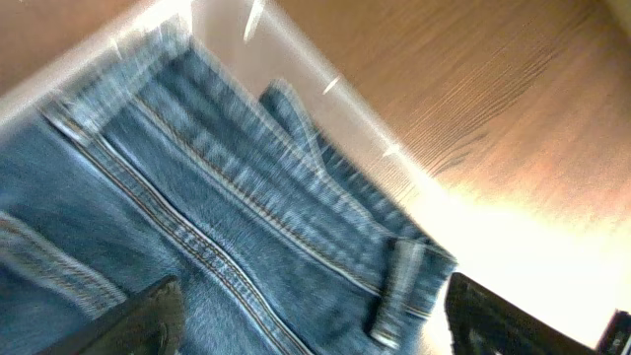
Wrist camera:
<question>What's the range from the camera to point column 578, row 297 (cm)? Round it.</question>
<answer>Roughly 42 cm from the viewpoint.</answer>
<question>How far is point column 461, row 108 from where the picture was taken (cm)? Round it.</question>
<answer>38 cm, roughly.</answer>
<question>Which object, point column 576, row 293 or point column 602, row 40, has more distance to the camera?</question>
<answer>Probably point column 602, row 40.</answer>
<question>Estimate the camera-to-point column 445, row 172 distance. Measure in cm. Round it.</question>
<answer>It's roughly 36 cm from the lens.</answer>
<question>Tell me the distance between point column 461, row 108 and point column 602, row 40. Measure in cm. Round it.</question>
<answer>That's roughly 32 cm.</answer>
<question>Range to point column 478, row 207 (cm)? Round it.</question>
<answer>Roughly 37 cm.</answer>
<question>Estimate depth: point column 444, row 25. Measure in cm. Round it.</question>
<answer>Depth: 38 cm.</answer>
